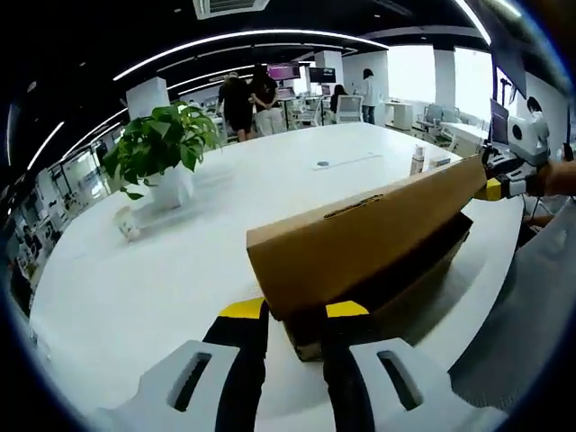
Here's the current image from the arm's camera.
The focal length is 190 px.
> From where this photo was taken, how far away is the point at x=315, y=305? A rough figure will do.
Approximately 4 inches
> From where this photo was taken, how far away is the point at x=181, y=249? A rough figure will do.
Approximately 14 inches
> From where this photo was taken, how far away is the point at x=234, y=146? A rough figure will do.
Approximately 38 inches
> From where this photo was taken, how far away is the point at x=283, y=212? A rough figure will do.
Approximately 16 inches
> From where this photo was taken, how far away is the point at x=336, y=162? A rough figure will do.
Approximately 24 inches
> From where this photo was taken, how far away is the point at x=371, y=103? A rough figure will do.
Approximately 126 inches
